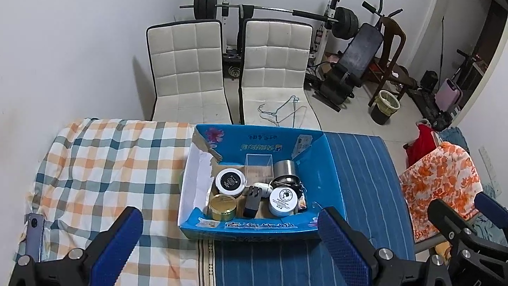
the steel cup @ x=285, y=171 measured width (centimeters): 5.6
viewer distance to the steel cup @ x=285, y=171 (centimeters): 49.5
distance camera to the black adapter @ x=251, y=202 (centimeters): 46.4
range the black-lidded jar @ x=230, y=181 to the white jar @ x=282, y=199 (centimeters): 13.2
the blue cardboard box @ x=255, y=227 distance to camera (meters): 0.400
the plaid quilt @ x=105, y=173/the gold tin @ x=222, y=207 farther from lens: plaid quilt
